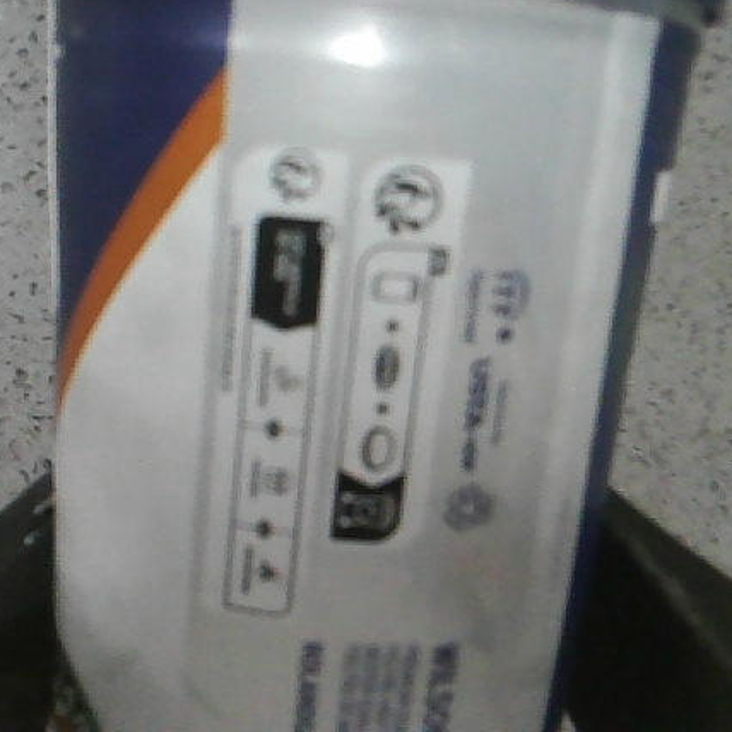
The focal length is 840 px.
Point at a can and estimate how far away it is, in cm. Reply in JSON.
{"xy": [363, 142], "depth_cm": 7.0}
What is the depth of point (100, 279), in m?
0.077
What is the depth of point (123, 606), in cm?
7.8
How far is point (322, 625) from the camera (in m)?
0.077
